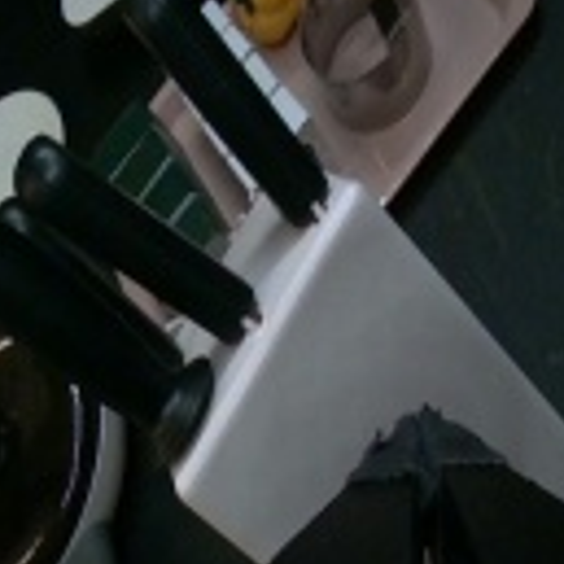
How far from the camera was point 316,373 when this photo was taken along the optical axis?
0.464 feet

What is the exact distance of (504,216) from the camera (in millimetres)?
269

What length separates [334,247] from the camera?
140 millimetres

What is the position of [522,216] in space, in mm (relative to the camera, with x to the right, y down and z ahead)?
(95, -20, 264)

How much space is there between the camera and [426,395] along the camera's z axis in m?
0.15

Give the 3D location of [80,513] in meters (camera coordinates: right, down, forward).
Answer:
(-0.083, 0.073, 0.297)

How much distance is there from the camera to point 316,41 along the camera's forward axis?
30.8 centimetres

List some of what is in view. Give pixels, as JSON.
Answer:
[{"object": "clear cup", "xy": [373, 28]}, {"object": "white knife block", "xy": [351, 356]}]

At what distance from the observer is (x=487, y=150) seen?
28.3 centimetres

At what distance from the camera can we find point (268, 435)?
140 millimetres

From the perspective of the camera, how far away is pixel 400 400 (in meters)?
0.15
